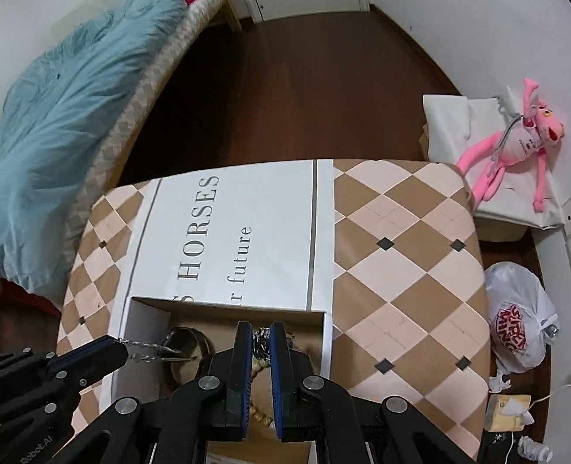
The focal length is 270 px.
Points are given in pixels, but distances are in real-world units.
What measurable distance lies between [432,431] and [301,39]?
1.843m

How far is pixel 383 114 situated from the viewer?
963 millimetres

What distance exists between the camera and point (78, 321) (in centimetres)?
28.7

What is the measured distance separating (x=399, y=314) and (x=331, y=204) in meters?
0.135

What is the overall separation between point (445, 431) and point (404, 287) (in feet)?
0.498

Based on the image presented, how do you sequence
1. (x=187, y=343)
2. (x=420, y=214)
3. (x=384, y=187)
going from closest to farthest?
(x=187, y=343)
(x=420, y=214)
(x=384, y=187)

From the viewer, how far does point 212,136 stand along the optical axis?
3.520ft

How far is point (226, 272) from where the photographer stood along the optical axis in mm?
281

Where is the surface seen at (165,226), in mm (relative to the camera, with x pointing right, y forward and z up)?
(-155, 325, 9)

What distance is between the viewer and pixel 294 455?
15.7 cm

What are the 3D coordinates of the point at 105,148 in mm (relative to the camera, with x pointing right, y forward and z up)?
(-389, 479, 199)

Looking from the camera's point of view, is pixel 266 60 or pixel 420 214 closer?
pixel 420 214

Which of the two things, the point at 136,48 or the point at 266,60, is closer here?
the point at 136,48

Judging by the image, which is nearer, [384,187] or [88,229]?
[384,187]

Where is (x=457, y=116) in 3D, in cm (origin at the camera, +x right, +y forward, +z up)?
(51.1, 62.5, 35.1)

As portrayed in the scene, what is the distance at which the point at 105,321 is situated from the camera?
0.280 m

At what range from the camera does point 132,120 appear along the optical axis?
21.87 inches

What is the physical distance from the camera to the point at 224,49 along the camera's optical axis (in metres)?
1.508

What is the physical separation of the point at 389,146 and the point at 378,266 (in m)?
0.776

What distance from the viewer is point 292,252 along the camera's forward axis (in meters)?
0.277

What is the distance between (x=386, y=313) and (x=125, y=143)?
2.061 feet

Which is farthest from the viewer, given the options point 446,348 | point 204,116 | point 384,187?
point 204,116

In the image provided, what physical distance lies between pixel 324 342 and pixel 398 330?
10.0cm
